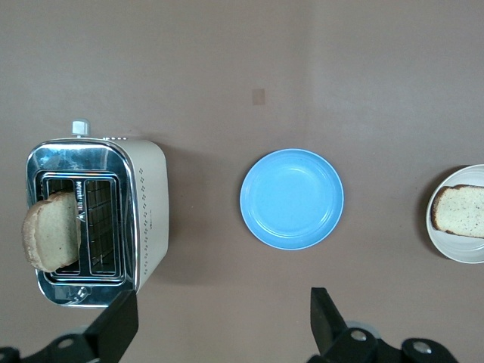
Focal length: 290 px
Question: Along the horizontal axis, is the end effector left of the cream-and-chrome toaster?
[a] Yes [b] No
Answer: b

Question: In terms of the image's left and right, which way does the cream-and-chrome toaster go to reach the blue plate @ (291, 193)?
[a] right [b] left
Answer: a

Question: Looking at the blue plate @ (291, 193), would the cream-and-chrome toaster have to come closer to the camera or go farther from it to end up there?
[a] closer [b] farther
Answer: b

